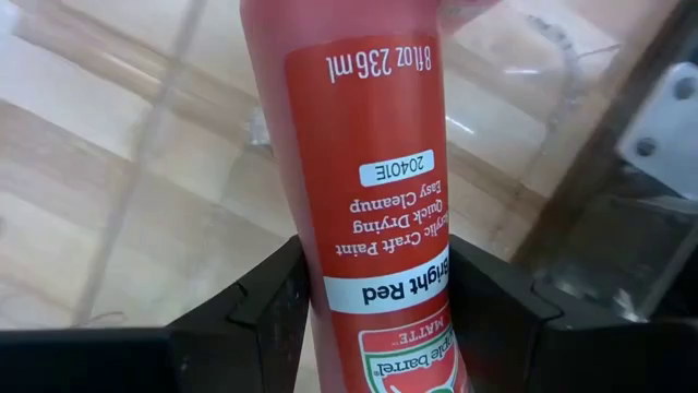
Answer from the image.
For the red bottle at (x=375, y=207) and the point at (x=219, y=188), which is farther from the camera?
the point at (x=219, y=188)
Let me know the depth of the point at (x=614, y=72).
7.0 inches
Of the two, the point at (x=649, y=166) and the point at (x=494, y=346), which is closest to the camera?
the point at (x=494, y=346)
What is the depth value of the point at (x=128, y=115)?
6.8 inches
